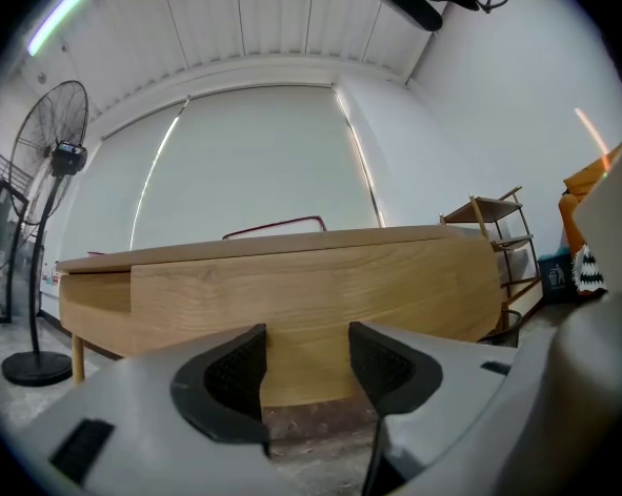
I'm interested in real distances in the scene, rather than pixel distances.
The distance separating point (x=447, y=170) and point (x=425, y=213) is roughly 25 inches.
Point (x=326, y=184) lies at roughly 41 inches from the camera.
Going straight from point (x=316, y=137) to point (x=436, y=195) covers 40 inches.
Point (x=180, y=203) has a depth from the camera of 36 inches.
